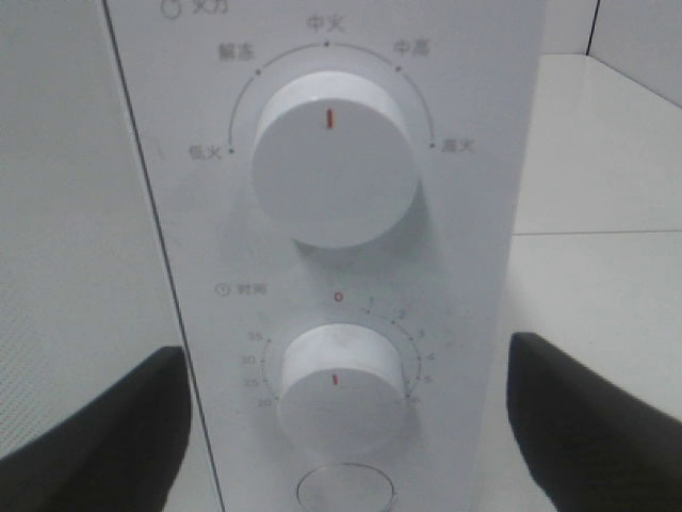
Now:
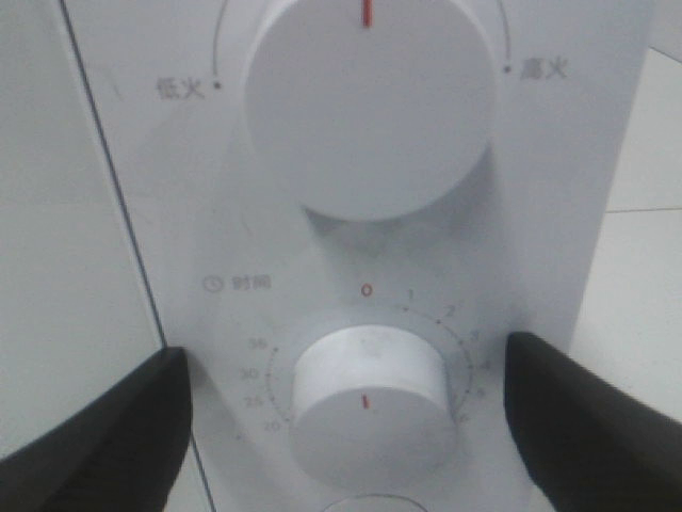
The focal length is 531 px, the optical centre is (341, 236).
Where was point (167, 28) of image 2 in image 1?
[199, 114]
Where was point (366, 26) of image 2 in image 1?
[330, 127]
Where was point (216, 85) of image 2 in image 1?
[231, 151]
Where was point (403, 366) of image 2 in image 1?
[364, 354]
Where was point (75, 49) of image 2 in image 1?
[134, 126]
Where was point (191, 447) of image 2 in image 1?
[200, 419]
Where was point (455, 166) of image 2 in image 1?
[393, 213]
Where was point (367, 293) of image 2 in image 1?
[338, 299]
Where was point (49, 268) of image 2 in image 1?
[102, 276]
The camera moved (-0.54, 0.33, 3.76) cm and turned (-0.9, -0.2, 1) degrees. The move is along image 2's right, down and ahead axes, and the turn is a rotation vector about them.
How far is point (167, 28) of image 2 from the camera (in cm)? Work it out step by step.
In image 1: (199, 114)
Lens distortion: small
Corrected for the turn = (199, 114) rotated by (0.9, 0.2, -1) degrees = (198, 108)
Parallax in y = 108 - 28 = 80 px
Pixels from centre = 108 - 236 = -128 px
Depth = (focal length * move down - pixels from centre * move ahead) / parallax = (531 * 0.33 - (-128) * 3.76) / 80 = (175.23 - (-481.28)) / 80 = 656.51 / 80 = 8.2 cm
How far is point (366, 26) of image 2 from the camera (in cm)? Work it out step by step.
In image 1: (330, 127)
Lens distortion: small
Corrected for the turn = (330, 127) rotated by (0.9, 0.2, -1) degrees = (330, 118)
Parallax in y = 118 - 26 = 92 px
Pixels from centre = 118 - 236 = -118 px
Depth = (focal length * move down - pixels from centre * move ahead) / parallax = (531 * 0.33 - (-118) * 3.76) / 92 = (175.23 - (-443.68)) / 92 = 618.91 / 92 = 6.7 cm
